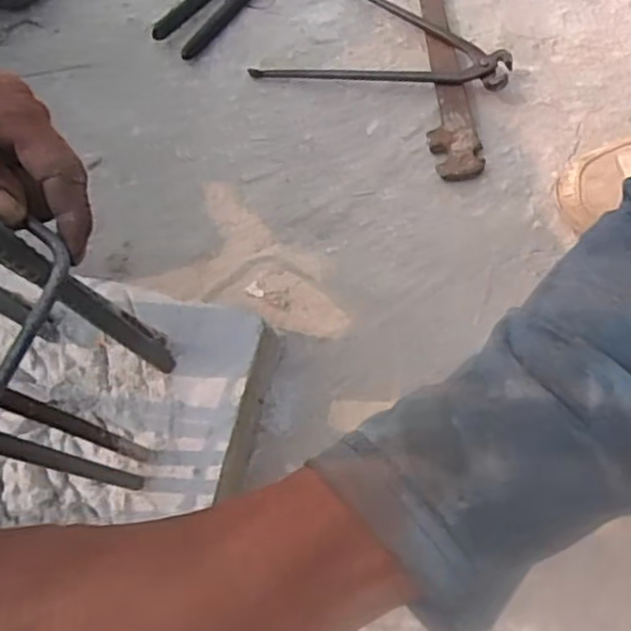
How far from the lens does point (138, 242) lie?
2.065 feet

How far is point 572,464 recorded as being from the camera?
8.59 inches

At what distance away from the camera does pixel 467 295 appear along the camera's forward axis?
558mm

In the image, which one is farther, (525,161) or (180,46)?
(180,46)

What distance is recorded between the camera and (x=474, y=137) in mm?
592

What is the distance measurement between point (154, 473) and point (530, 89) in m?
0.449

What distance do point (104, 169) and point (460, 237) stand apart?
32.8 cm

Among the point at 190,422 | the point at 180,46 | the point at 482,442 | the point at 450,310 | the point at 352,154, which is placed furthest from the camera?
the point at 180,46

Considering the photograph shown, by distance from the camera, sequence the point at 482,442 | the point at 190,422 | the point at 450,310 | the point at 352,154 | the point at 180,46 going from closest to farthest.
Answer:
the point at 482,442
the point at 190,422
the point at 450,310
the point at 352,154
the point at 180,46

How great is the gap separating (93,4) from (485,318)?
53.4cm

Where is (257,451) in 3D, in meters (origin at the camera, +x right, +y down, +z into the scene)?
(-0.039, 0.098, 0.545)

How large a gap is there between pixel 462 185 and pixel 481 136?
52 mm

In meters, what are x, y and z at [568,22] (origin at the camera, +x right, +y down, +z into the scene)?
(0.247, -0.287, 0.630)

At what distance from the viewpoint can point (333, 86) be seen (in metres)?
0.650

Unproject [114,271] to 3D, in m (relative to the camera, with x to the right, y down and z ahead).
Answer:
(-0.167, -0.040, 0.620)

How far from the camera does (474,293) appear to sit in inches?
21.95

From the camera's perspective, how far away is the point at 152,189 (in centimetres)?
64.5

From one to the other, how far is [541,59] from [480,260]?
22.0 cm

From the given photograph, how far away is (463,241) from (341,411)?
170 mm

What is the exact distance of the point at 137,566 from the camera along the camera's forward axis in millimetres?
196

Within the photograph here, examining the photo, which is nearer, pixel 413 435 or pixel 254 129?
pixel 413 435

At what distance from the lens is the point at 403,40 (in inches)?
25.76
